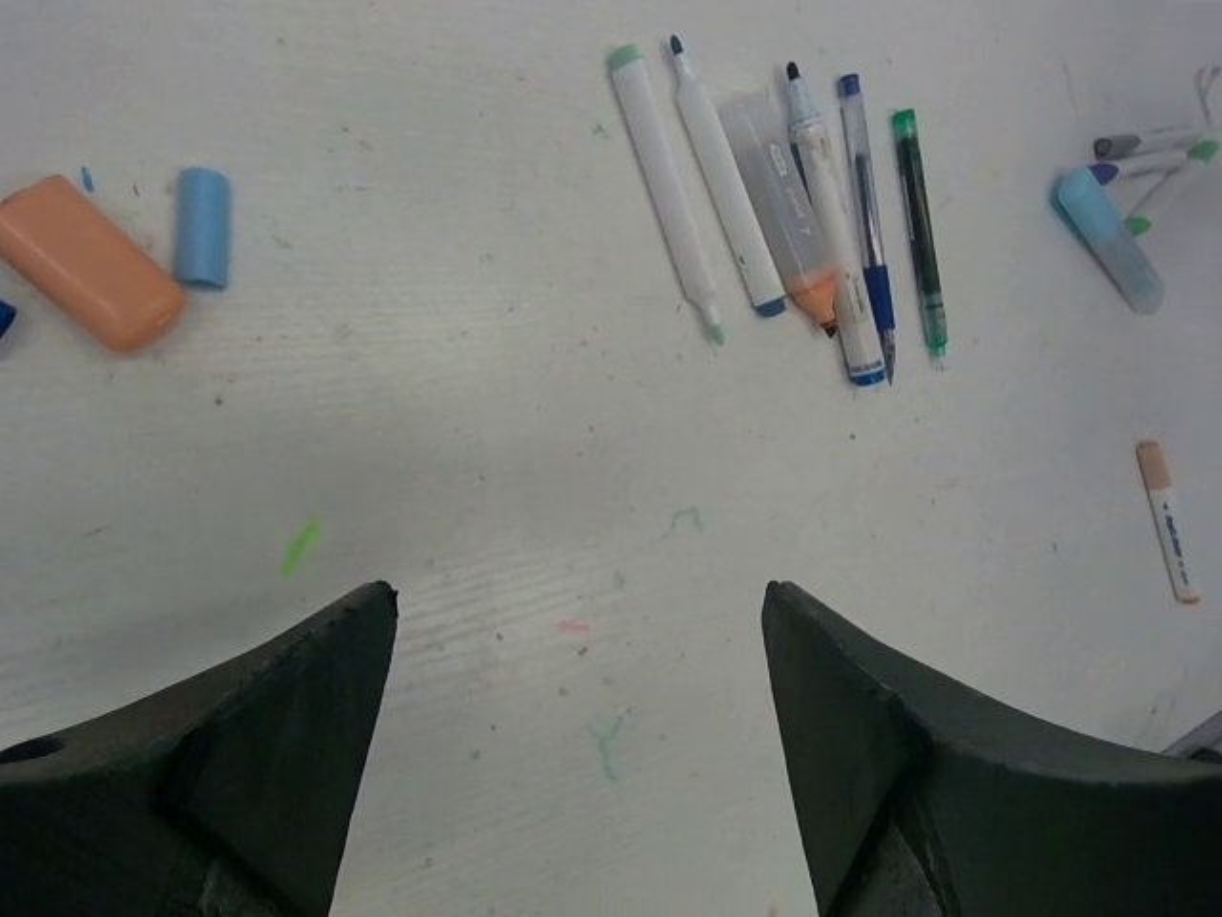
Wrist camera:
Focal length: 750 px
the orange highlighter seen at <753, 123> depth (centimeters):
28.8
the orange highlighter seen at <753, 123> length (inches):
4.0
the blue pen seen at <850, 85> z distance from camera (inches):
12.8
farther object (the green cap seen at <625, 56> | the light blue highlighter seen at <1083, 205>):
light blue highlighter
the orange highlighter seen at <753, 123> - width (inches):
0.9
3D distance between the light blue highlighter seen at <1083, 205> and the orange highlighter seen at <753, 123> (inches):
9.4
